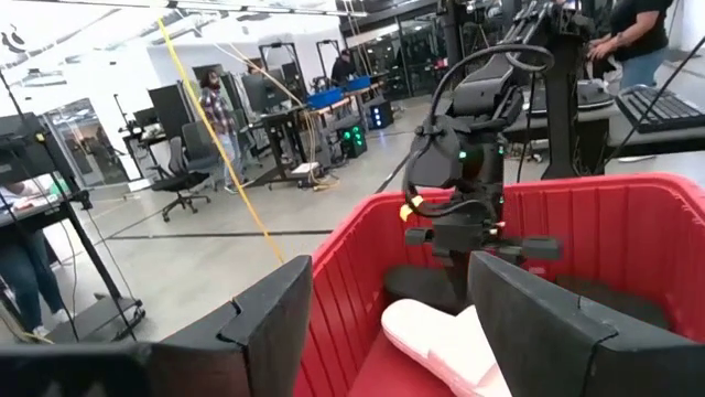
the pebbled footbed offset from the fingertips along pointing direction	10.7 inches
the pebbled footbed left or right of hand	right
